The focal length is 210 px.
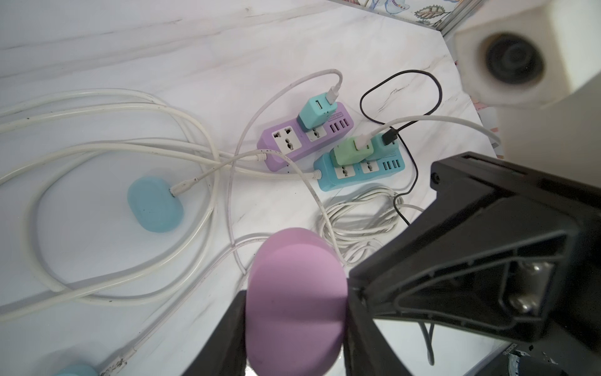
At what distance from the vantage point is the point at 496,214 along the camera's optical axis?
8.6 cm

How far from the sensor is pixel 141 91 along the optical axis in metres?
0.265

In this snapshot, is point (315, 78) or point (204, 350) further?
point (315, 78)

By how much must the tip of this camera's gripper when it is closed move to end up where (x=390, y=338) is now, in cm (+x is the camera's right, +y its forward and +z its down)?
(13.0, 19.9, 15.2)

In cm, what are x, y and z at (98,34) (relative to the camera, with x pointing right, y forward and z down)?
(-25.5, 26.9, -17.8)

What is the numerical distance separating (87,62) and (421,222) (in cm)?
38.2

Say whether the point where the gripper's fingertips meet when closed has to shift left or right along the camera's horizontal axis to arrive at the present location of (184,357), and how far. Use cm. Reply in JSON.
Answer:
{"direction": "left", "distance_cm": 11.2}

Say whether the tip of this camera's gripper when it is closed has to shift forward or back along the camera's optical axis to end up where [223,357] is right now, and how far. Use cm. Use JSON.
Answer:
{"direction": "back", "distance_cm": 3.4}

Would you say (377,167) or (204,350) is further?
(377,167)

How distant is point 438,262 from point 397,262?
0.057ft

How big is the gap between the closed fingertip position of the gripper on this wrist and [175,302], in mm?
189

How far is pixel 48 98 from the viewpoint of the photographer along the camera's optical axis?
227mm

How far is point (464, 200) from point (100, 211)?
0.307m

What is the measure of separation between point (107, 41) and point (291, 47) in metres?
0.269

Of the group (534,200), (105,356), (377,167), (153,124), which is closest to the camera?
(534,200)

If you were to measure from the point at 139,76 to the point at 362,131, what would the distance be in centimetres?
35.0

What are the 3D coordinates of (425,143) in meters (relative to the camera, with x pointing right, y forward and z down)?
(0.275, 0.453, -0.081)

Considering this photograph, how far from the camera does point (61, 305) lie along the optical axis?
188 millimetres

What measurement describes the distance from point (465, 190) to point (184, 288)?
258mm

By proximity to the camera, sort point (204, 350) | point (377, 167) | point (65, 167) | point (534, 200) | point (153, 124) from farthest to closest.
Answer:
point (377, 167) → point (153, 124) → point (65, 167) → point (534, 200) → point (204, 350)

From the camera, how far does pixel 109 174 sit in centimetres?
23.0

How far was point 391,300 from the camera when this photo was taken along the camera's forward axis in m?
0.093

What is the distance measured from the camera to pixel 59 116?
22.4 cm

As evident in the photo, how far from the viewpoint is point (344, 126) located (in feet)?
1.113

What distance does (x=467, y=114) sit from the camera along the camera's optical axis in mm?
556

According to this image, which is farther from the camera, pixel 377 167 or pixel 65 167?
pixel 377 167

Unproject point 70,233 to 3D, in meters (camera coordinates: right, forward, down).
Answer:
(-0.221, 0.204, 0.046)
